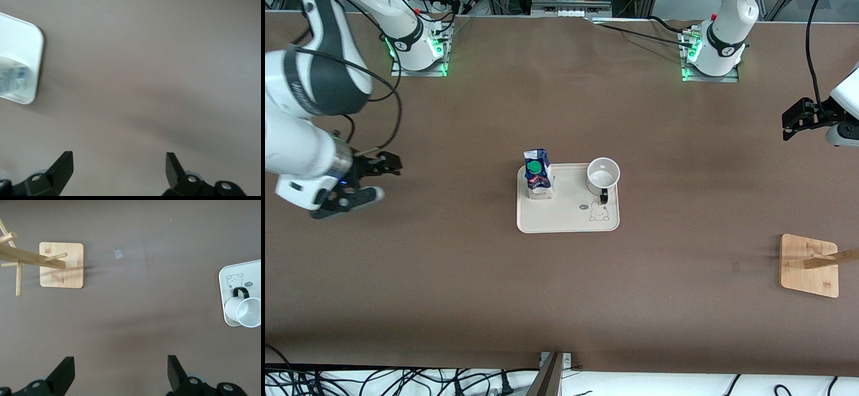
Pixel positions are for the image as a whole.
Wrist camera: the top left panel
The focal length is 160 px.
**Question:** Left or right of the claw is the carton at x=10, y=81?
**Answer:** left

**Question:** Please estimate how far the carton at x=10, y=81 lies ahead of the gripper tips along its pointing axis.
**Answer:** 23.8 centimetres

